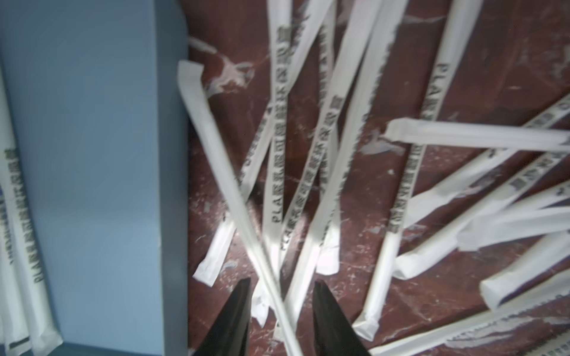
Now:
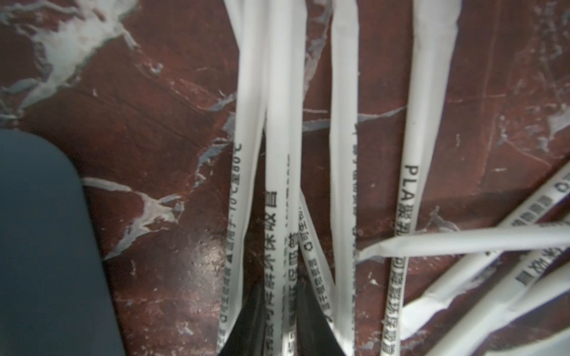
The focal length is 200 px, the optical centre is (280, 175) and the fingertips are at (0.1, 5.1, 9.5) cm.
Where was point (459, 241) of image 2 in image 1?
[472, 134]
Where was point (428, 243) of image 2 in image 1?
[445, 129]
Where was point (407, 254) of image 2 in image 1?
[425, 142]
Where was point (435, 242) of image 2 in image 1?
[452, 130]
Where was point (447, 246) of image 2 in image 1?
[461, 136]
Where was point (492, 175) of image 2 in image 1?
[507, 92]
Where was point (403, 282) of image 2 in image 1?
[417, 169]
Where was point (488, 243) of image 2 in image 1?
[497, 141]
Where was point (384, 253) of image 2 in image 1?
[405, 133]
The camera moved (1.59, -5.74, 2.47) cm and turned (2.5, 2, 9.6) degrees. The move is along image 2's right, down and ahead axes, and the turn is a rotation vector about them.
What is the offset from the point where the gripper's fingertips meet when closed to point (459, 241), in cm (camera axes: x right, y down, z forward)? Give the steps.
Same point in image 1: (472, 134)
Lens distortion: small
Corrected for the turn = (472, 134) rotated by (-2.5, -2, -9.6) degrees = (449, 115)
Disparity in y = 115 - 241 = -126 px
Pixels from centre = 115 - 175 = -60 px
Depth = (focal length * move down - pixels from centre * move ahead) / disparity = (200 * (-5.74) - (-60) * 2.47) / (-126) = (-1148 - (-148.2)) / (-126) = -999.8 / (-126) = 7.9 cm
Right of the camera: about 7.2 cm
Down from the camera: about 2.5 cm
From the fingertips = (right, down, depth) - fingertips = (7.2, 2.5, 7.9) - (0.1, 5.1, 9.5) = (7.1, -2.6, -1.6) cm
Would the fingertips close on that exact spot? no
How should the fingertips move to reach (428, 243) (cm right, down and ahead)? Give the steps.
Same point in image 1: (445, 129)
Lens distortion: small
Corrected for the turn = (445, 129) rotated by (-2.5, -2, -9.6) degrees = (423, 114)
Disparity in y = 114 - 243 = -129 px
Pixels from centre = 114 - 175 = -61 px
Depth = (focal length * move down - pixels from centre * move ahead) / disparity = (200 * (-5.74) - (-61) * 2.47) / (-129) = (-1148 - (-150.67)) / (-129) = -997.33 / (-129) = 7.7 cm
Right of the camera = (x - centre x) * depth / focal length = (428 - 280) * 7.7 / 200 = 5.7 cm
Down from the camera = (y - centre y) * depth / focal length = (243 - 175) * 7.7 / 200 = 2.6 cm
From the fingertips = (right, down, depth) - fingertips = (5.7, 2.6, 7.7) - (0.1, 5.1, 9.5) = (5.6, -2.5, -1.8) cm
Would the fingertips close on that exact spot? no
